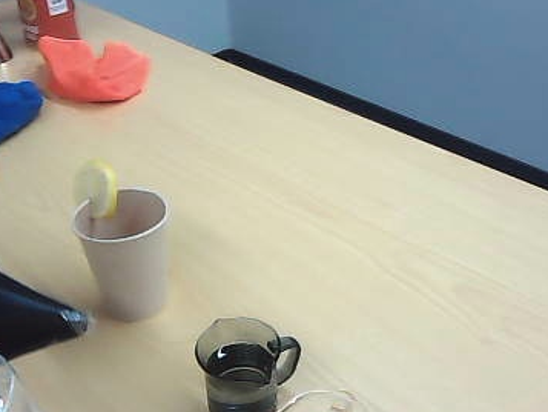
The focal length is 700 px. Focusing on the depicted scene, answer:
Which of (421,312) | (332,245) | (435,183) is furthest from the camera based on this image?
(435,183)

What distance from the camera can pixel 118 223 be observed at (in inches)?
22.69

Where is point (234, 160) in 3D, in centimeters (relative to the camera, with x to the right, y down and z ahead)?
(-4.5, -5.2, 79.3)

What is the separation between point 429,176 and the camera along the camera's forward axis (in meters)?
0.753

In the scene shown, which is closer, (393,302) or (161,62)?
(393,302)

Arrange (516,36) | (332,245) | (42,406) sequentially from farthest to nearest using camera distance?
(516,36) > (332,245) > (42,406)

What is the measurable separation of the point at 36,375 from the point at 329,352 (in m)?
0.228

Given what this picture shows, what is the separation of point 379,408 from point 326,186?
0.953ft

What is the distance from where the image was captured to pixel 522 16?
1.862 m

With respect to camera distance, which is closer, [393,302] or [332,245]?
[393,302]

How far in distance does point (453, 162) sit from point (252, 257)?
0.888 ft

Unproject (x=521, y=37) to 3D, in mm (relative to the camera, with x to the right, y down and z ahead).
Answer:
(667, -454, 1895)

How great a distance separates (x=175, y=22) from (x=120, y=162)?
6.483ft

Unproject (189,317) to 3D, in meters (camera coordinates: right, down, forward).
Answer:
(-0.071, 0.094, 0.587)

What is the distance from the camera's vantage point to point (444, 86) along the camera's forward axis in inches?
85.69

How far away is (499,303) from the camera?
1.934 feet

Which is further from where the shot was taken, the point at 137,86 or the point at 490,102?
the point at 490,102

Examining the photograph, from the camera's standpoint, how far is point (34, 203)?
2.406 feet

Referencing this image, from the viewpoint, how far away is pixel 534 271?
24.48 inches

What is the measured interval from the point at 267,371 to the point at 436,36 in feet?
5.943

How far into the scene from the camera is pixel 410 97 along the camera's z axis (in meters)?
2.303

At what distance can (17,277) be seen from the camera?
633mm

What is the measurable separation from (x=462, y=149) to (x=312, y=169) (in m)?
1.565
